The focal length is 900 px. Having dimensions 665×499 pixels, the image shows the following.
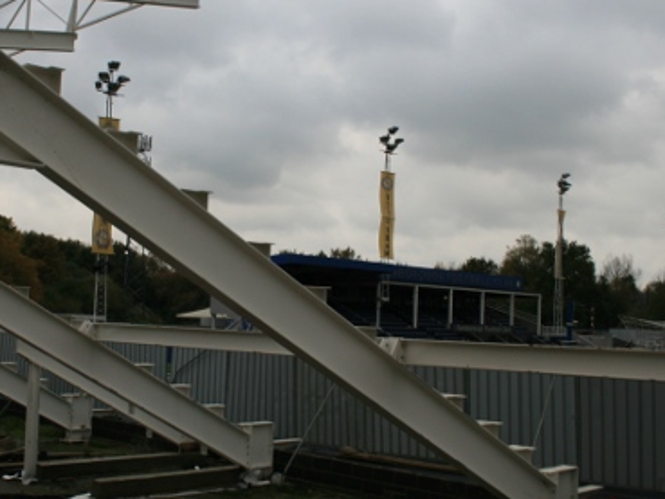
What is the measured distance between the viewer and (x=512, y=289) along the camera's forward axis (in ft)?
190

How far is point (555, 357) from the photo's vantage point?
11.1m

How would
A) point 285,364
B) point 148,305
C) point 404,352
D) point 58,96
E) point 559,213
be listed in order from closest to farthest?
1. point 58,96
2. point 404,352
3. point 285,364
4. point 559,213
5. point 148,305

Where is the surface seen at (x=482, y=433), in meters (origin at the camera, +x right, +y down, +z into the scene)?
(1.57, 1.95, 9.76)

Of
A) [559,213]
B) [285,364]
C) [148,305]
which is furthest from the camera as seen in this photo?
[148,305]

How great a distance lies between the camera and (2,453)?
15.6 metres

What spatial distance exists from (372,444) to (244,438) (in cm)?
222

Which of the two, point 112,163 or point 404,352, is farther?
point 404,352

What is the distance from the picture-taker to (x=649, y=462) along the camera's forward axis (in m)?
12.4

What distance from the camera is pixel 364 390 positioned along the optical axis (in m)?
8.64

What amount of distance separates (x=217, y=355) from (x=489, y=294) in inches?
1754

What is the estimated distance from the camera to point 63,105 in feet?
20.5

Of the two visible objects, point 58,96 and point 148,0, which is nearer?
point 58,96

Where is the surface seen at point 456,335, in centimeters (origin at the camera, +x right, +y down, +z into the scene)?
(617, 434, 4597)

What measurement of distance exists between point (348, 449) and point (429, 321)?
123 ft

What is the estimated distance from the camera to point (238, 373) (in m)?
18.5

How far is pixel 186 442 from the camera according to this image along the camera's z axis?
16.5m

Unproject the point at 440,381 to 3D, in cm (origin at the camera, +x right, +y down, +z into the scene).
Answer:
(177, 218, 1517)

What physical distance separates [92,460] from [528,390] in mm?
7064

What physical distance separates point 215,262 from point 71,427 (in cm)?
1225

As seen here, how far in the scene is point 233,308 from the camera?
750 centimetres

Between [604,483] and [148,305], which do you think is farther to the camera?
[148,305]

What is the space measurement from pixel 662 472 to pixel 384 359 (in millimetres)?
5496
